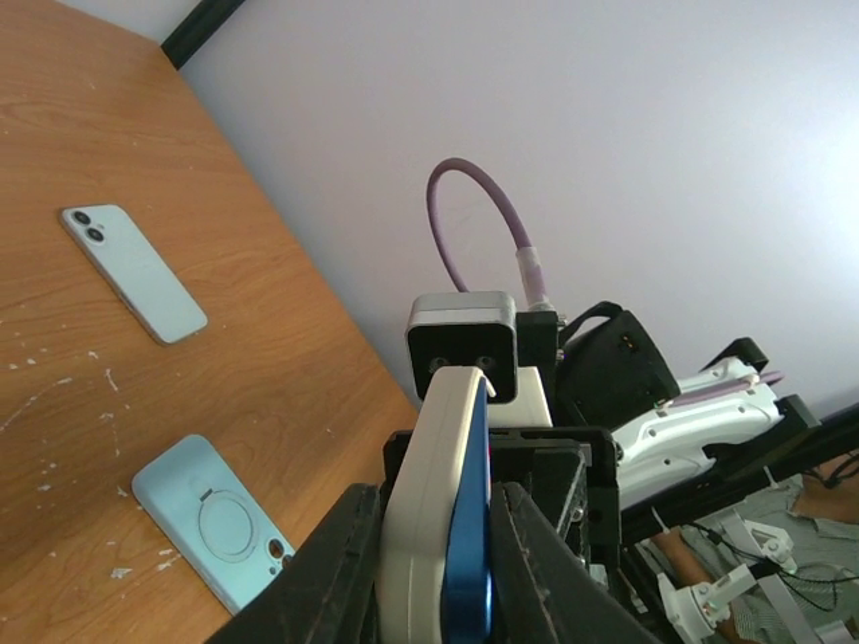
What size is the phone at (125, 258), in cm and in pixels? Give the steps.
Real size ≈ 14.6 cm
Edge pixels: (84, 206), (187, 336)
Size in pixels = √((187 - 84)² + (336 - 206)²) = 166 px
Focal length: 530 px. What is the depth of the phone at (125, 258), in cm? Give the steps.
Depth = focal length · real size / size in pixels = 530 · 14.6 / 166 = 46.6 cm
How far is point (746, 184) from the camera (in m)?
0.681
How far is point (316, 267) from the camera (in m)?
0.847
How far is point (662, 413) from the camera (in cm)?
38.9
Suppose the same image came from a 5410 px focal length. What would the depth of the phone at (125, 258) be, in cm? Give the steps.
Depth = focal length · real size / size in pixels = 5410 · 14.6 / 166 = 475.8 cm
